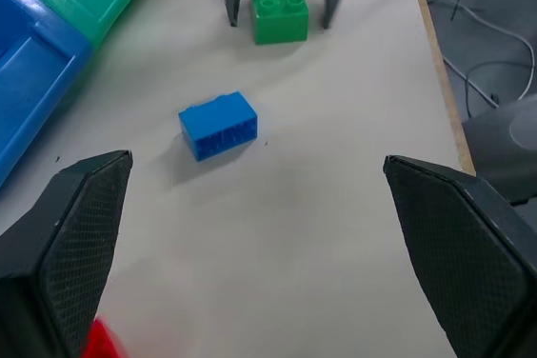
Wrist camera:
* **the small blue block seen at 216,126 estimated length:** 3.4 cm
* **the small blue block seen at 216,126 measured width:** 2.4 cm
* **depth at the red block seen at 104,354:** 10.6 cm
